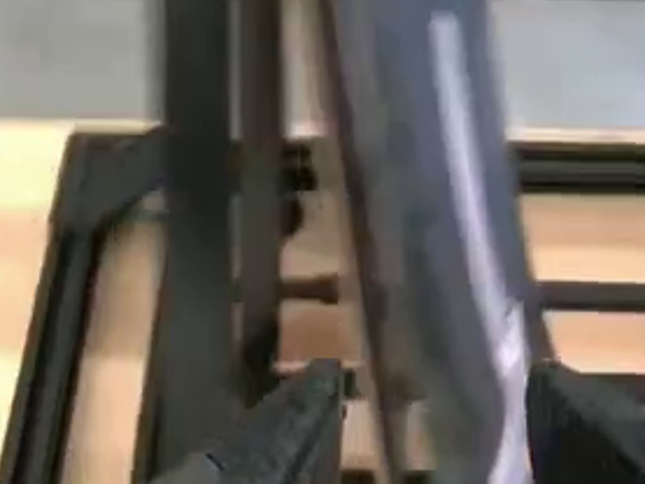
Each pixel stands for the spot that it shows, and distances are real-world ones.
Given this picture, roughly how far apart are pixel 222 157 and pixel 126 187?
239mm

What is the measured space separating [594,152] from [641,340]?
0.339 feet

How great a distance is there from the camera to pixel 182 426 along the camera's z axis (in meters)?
0.171

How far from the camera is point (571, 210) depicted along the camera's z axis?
399 mm

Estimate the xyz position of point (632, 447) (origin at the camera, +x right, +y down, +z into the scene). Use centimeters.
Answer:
(3.1, 2.0, 7.3)

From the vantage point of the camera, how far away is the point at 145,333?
0.357 meters

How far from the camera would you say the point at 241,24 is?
153 mm

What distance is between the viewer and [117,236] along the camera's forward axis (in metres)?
0.387

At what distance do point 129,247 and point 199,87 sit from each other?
24.6 centimetres

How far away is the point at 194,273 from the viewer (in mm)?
160

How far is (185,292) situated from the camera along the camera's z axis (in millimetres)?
161

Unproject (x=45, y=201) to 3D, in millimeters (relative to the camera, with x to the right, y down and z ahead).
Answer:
(-147, -21, 405)

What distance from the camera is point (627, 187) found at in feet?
1.317

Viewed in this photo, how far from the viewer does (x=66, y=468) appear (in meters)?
0.320

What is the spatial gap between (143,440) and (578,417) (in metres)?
0.274

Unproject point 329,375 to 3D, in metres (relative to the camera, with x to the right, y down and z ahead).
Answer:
(0.001, 0.017, 0.098)
